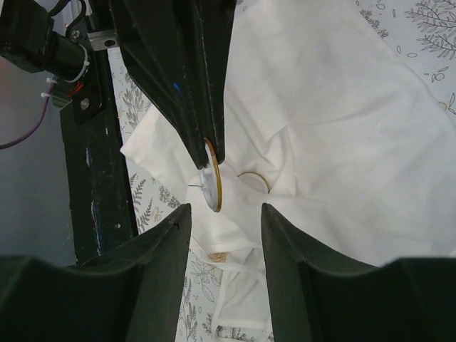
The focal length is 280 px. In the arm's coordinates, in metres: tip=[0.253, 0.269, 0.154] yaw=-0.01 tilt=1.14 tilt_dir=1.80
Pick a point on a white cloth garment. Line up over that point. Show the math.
White cloth garment: pixel (350, 140)
Spot straight below the gripper: (293, 220)
Offset right in the picture ≈ 0.057 m
Offset up in the picture ≈ 0.070 m
Picture right, in the arm's axes = (cos(yaw), sin(yaw)) = (cos(-0.01), sin(-0.01)) = (1.000, -0.010)
Picture up, in the arm's axes = (-sin(yaw), cos(yaw)) = (0.010, 1.000)
Move = offset right × picture right + offset up × picture up = 0.057 × (1.000, -0.010) + 0.070 × (0.010, 1.000) = (0.058, 0.069) m
Goal = tip + move = (0.253, 0.269) + (0.058, 0.069) = (0.311, 0.338) m
Length of the move = √(0.058² + 0.069²) = 0.090 m
Lined up to begin with (within 0.02 m)? 0.090 ≥ 0.02, so no
